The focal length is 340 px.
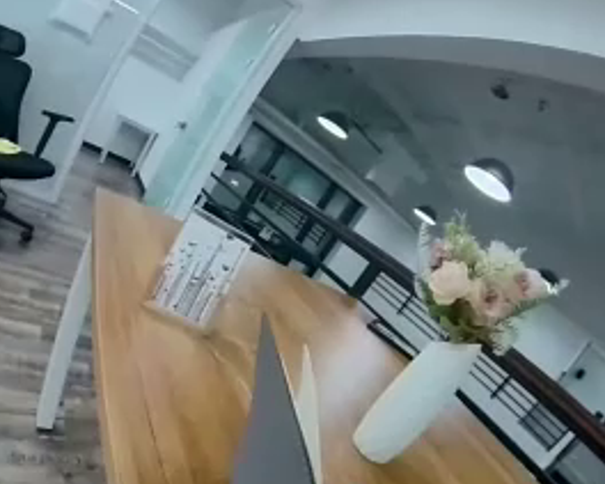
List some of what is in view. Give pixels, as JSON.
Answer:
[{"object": "cover", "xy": [269, 432]}]

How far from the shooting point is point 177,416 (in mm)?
283

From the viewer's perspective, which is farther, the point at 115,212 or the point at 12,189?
the point at 12,189

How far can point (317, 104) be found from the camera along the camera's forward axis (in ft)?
19.038

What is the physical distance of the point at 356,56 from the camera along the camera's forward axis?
273.8cm

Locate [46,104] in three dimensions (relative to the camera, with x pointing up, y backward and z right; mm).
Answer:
(1107, -2280, -1823)

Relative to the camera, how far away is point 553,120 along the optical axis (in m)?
3.075

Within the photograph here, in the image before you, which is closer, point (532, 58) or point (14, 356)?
point (14, 356)

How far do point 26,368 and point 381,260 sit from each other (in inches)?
58.64

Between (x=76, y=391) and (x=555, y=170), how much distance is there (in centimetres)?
465.8

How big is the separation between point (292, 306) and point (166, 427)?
0.541 m

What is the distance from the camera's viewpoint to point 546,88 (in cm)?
285.4

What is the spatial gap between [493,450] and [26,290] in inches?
78.55

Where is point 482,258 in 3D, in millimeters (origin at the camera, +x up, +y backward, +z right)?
(-10, -340, 186)

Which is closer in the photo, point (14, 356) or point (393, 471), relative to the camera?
point (393, 471)

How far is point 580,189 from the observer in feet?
11.087

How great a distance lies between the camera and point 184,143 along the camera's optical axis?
11.249ft

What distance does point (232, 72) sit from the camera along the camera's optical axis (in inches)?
129.25
